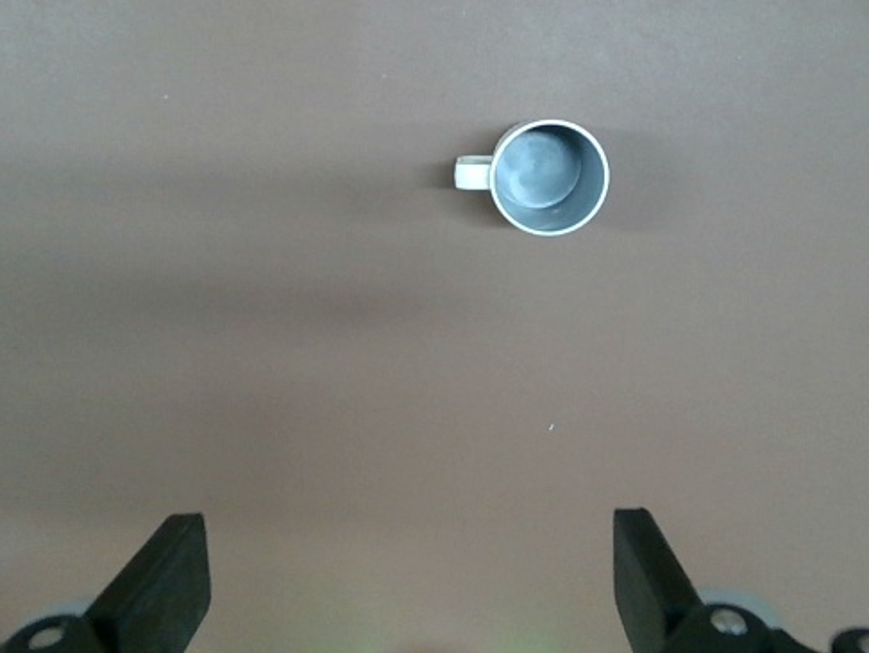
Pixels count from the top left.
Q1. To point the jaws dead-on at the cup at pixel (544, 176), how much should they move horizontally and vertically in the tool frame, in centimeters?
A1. Right 8.6 cm, then up 8.9 cm

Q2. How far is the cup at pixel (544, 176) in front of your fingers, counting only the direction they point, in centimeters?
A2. 42.2 cm

